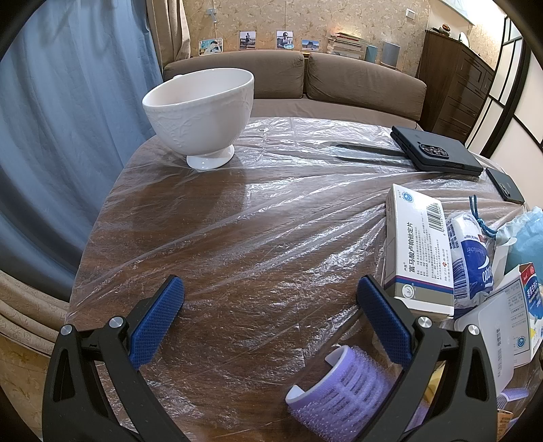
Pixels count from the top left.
Q: Does the spot at column 341, row 188 fall at a range of less than 30 cm from the camera? Reply YES or NO.
A: YES
Q: Does the spot at column 263, row 322 fall at a range of less than 4.7 cm from the camera? Reply YES or NO.
A: NO
Q: Does the spot at column 128, row 199 fall at a range of less than 30 cm from the camera? Reply YES or NO.
A: YES
